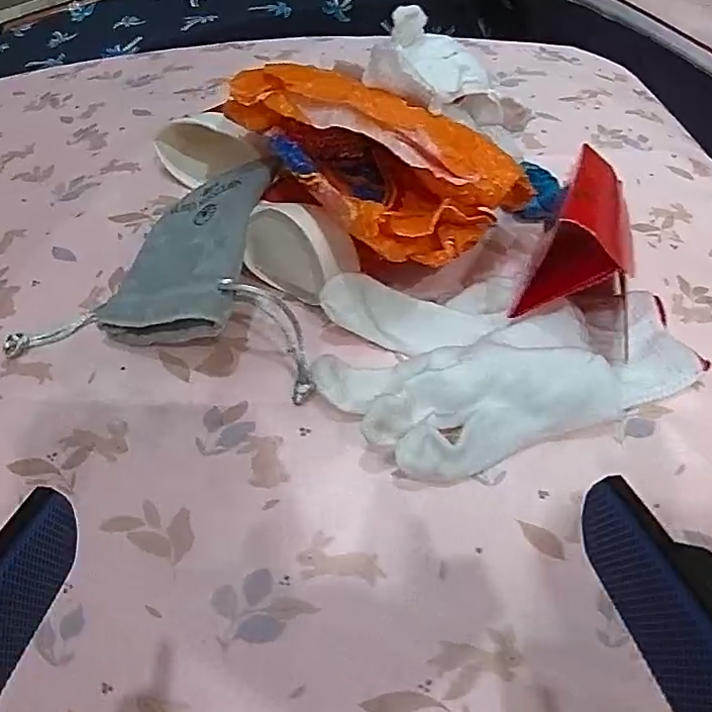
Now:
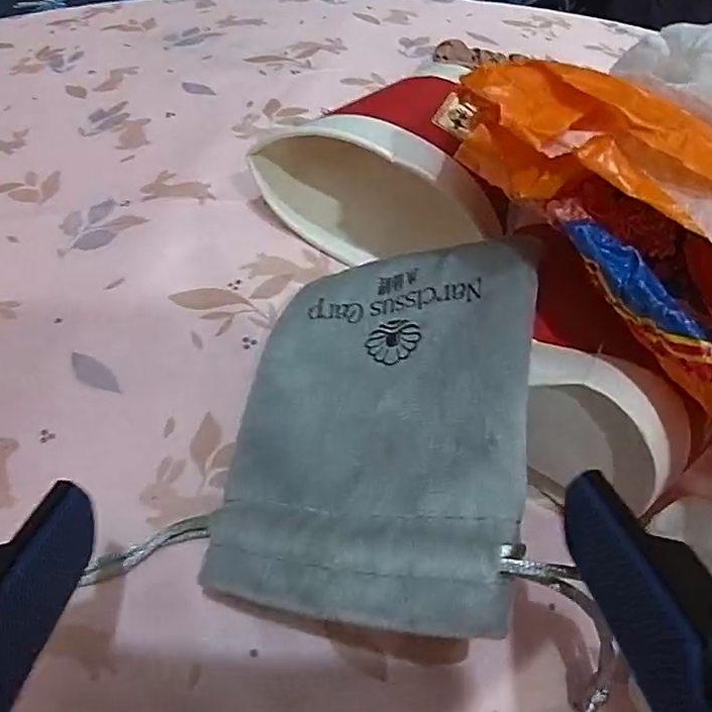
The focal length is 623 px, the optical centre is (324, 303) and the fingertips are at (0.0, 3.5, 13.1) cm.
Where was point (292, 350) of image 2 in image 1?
[161, 230]
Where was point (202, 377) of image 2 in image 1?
[119, 250]
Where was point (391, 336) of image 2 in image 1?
[204, 212]
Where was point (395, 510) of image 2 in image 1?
[183, 275]
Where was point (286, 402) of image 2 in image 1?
[153, 251]
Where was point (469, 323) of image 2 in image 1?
[233, 196]
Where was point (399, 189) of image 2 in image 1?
[227, 148]
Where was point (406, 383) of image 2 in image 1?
[204, 229]
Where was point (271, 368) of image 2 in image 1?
[150, 239]
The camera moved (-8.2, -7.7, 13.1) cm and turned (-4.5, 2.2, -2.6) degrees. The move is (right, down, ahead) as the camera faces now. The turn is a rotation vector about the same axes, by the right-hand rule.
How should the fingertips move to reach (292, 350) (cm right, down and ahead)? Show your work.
In image 1: (161, 230)
Lens distortion: small
Corrected for the turn = (161, 230) rotated by (4.5, -2.2, 2.6) degrees = (138, 171)
Shift in y = 171 - 350 = -179 px
Pixels from centre = 171 - 303 = -132 px
Depth = (focal length · move down - pixels from centre · move ahead) / shift = (623 · (-7.7) - (-132) · 13.1) / (-179) = (-4797.1 - (-1729.2)) / (-179) = -3067.9 / (-179) = 17.1 cm
Right of the camera = (x - centre x) · depth / focal length = (292 - 324) · 17.1 / 623 = -0.9 cm
Down from the camera = (y - centre y) · depth / focal length = (350 - 303) · 17.1 / 623 = 1.3 cm
From the fingertips = (right, down, depth) - fingertips = (-0.9, 1.3, 17.1) - (0.0, 3.5, 13.1) = (-0.9, -2.2, 4.0) cm
Would closing now pinch that exact spot? no
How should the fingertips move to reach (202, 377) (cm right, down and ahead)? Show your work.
In image 1: (119, 250)
Lens distortion: small
Corrected for the turn = (119, 250) rotated by (4.5, -2.2, 2.6) degrees = (94, 189)
Shift in y = 189 - 377 = -188 px
Pixels from centre = 189 - 303 = -114 px
Depth = (focal length · move down - pixels from centre · move ahead) / shift = (623 · (-7.7) - (-114) · 13.1) / (-188) = (-4797.1 - (-1493.4)) / (-188) = -3303.7 / (-188) = 17.6 cm
Right of the camera = (x - centre x) · depth / focal length = (202 - 324) · 17.6 / 623 = -3.4 cm
Down from the camera = (y - centre y) · depth / focal length = (377 - 303) · 17.6 / 623 = 2.1 cm
From the fingertips = (right, down, depth) - fingertips = (-3.4, 2.1, 17.6) - (0.0, 3.5, 13.1) = (-3.4, -1.4, 4.5) cm
Would closing now pinch that exact spot? no
